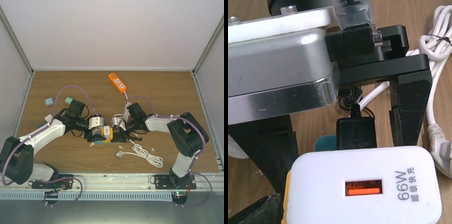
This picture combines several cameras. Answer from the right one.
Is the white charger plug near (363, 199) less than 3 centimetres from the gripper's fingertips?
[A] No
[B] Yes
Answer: [B]
